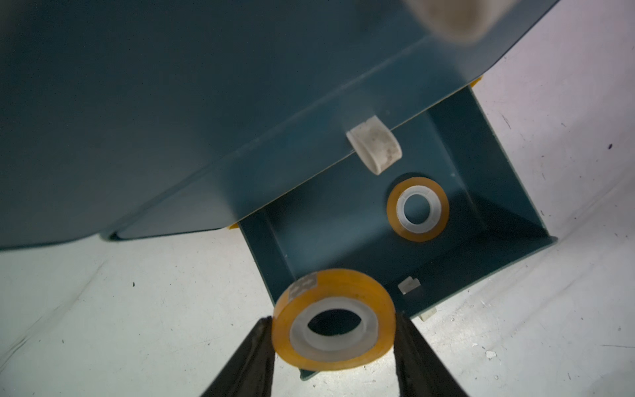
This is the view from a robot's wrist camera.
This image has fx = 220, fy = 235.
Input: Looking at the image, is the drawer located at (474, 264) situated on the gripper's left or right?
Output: right
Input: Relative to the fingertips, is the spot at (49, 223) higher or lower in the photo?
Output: higher
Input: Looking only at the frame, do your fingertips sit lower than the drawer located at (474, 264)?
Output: yes
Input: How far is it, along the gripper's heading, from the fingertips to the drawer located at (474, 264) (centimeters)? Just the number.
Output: 7
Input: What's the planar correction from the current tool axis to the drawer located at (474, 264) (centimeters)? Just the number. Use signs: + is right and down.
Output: 11, 3
